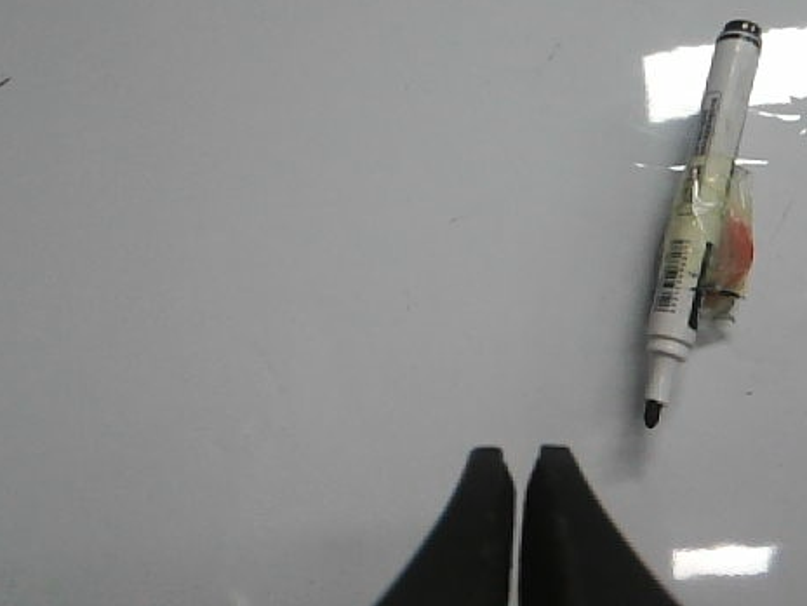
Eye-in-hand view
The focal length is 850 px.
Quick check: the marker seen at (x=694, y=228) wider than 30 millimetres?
nope
